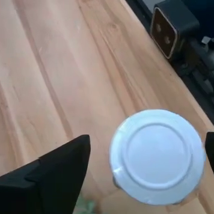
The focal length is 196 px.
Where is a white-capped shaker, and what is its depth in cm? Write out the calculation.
Location: (156, 155)
Edge pixels: (109, 157), (205, 157)
Span in the image = 205 - 109 = 96 px
Real span ~ 4.4 cm
Distance from the camera = focal length * real span / span in the image = 196 * 4.4 / 96 = 9.0 cm
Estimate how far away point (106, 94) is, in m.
0.220
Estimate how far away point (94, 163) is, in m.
0.195
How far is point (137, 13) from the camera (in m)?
0.258
